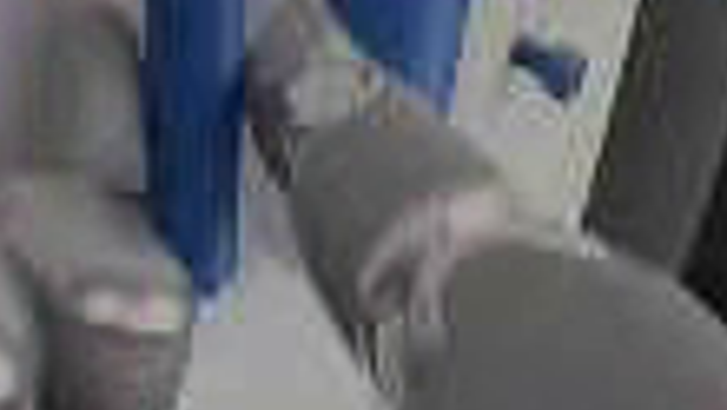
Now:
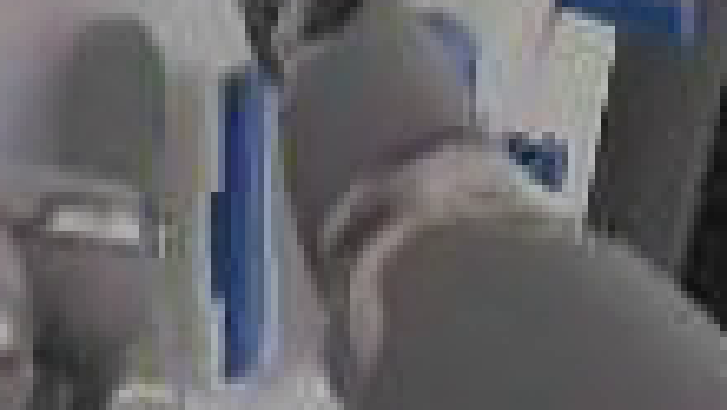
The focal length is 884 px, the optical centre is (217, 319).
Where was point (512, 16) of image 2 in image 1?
out of view
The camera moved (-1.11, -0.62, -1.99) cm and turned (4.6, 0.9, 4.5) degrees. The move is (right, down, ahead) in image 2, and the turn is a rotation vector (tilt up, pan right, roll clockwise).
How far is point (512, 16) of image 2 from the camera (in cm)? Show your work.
Same point in image 1: out of view, so can't triangulate
Depth by eye ≈ 24.2 cm
